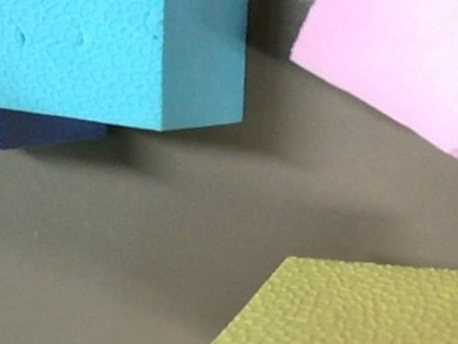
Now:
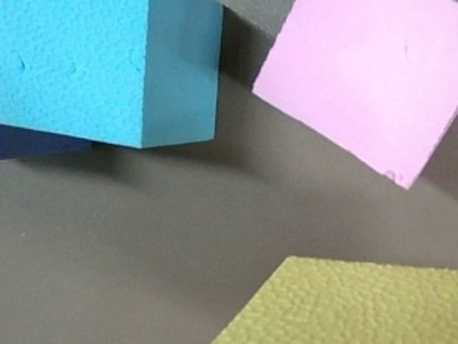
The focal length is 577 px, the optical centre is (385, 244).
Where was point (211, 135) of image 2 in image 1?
[239, 117]
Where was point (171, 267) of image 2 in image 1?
[198, 267]
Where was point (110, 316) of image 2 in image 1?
[133, 322]
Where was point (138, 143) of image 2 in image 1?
[158, 124]
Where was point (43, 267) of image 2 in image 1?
[59, 270]
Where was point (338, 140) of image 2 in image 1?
[394, 113]
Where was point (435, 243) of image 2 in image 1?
out of view
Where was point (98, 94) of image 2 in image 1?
[110, 68]
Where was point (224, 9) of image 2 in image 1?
out of view
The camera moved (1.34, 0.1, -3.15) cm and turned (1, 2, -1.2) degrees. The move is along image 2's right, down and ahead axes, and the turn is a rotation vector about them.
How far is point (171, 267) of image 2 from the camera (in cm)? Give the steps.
Same point in image 1: (198, 267)
Lens distortion: small
With the camera's turn undone = (198, 267) rotated by (-1, -2, 1.2) degrees = (175, 273)
Disparity in y = 273 - 267 = 6 px, too small to triangulate
Estimated depth ~ 27.9 cm
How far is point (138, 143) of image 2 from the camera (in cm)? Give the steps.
Same point in image 1: (158, 124)
Lens distortion: small
With the camera's turn undone = (158, 124) rotated by (-1, -2, 1.2) degrees = (138, 128)
Disparity in y = 128 - 143 = -15 px
Pixels from centre = 128 - 244 = -116 px
Depth = (focal length * move down - pixels from centre * move ahead) / disparity = (577 * 0.1 - (-116) * (-3.15)) / (-15) = (57.7 - 365.4) / (-15) = -307.7 / (-15) = 20.5 cm
